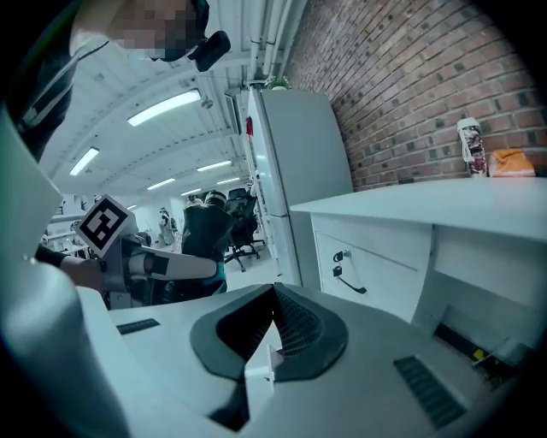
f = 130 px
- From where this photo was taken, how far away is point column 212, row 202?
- 218 millimeters
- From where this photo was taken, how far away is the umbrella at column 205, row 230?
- 171 millimeters
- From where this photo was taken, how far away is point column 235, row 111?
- 1877 millimeters
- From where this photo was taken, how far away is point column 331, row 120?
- 694 millimeters
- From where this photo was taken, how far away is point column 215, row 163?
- 3545 millimeters
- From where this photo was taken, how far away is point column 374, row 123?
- 500 millimeters
